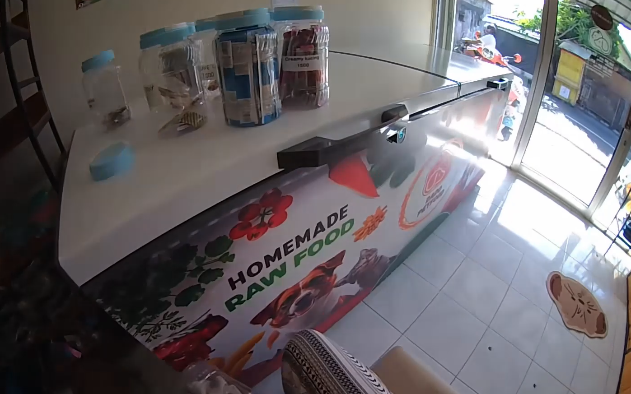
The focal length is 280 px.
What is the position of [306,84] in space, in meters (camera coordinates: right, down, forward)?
(-0.017, -0.217, 0.503)

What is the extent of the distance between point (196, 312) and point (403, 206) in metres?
0.677

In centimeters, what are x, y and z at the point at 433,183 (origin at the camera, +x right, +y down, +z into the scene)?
(44.4, -5.8, 98.1)

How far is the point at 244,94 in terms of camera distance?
1.368 feet

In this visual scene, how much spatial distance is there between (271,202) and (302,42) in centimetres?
28.6

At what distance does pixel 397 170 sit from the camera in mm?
720

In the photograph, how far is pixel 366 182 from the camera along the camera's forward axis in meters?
0.642

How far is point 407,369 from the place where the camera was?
1.646 feet

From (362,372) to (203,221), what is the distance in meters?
0.422

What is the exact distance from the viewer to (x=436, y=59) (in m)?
2.214

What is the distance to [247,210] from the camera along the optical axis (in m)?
0.432

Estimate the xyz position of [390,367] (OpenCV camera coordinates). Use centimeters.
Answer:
(17.1, 37.7, 51.9)

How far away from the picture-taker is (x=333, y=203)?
23.34 inches

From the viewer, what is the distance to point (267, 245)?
0.506 metres

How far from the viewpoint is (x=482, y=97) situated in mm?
1024
